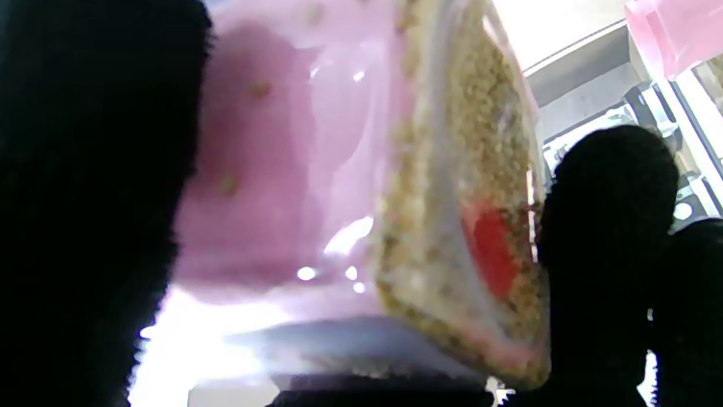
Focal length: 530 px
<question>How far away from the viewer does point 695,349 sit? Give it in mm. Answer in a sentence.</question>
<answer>The distance between the lens and point 695,349 is 90 millimetres.</answer>
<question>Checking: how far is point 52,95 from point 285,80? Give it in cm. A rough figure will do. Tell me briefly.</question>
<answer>Straight-line distance, point 52,95 to point 285,80: 3 centimetres.</answer>
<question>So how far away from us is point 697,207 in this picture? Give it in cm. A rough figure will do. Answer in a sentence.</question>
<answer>Along the camera's viewing axis, point 697,207 is 62 centimetres out.</answer>
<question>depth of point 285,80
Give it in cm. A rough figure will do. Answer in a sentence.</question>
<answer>Along the camera's viewing axis, point 285,80 is 8 centimetres out.</answer>
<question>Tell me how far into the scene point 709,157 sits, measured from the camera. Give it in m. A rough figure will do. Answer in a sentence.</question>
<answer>The range from the camera to point 709,157 is 0.64 metres.</answer>
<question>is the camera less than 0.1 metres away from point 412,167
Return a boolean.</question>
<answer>True</answer>
